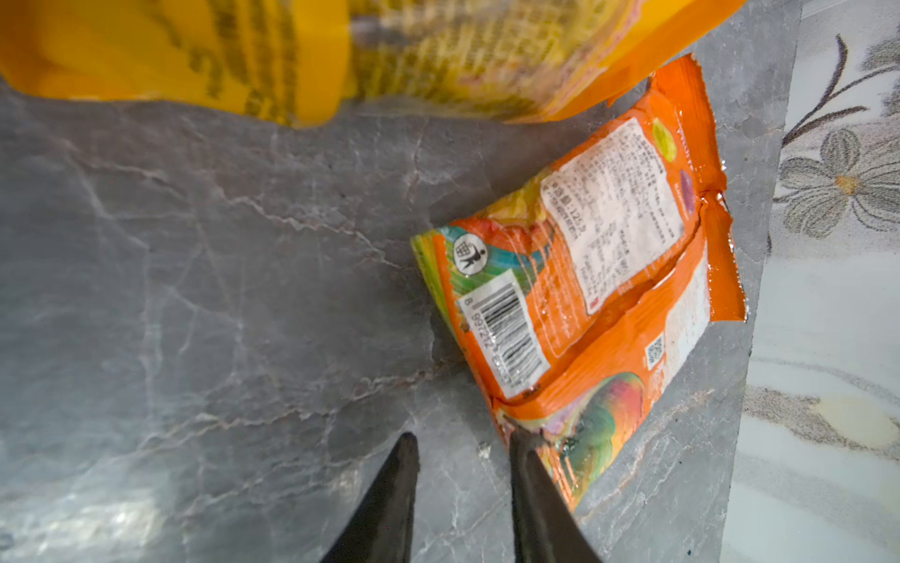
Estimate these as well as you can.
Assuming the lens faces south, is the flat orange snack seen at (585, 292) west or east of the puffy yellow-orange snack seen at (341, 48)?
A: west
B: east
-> A: west
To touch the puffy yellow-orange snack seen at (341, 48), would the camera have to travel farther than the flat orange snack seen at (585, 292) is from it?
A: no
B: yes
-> A: no
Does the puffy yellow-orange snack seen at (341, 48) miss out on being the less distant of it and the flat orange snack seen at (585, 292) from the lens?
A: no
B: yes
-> A: no
